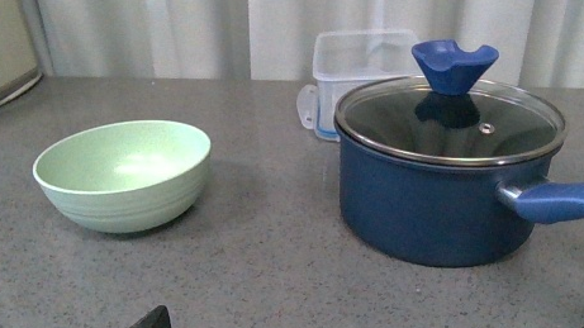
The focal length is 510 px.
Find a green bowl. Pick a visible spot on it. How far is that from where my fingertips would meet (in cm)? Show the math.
Where the fingertips would meet: pixel (367, 320), depth ≈ 10.0 cm
Green bowl: pixel (126, 176), depth ≈ 45.6 cm
Ahead = object depth − fingertip depth = 45.6 − 10.0 = 35.6 cm
Right of the fingertips ≈ -19.0 cm
Down from the fingertips ≈ -5.0 cm
Straight-line distance = √(ahead² + right² + down²) = √(35.6² + (-19.0)² + (-5.0)²) = 40.7 cm
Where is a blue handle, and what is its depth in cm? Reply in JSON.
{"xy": [451, 69], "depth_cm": 34.0}
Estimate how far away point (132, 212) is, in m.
0.364
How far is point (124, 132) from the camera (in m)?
0.455
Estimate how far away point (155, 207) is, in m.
0.371
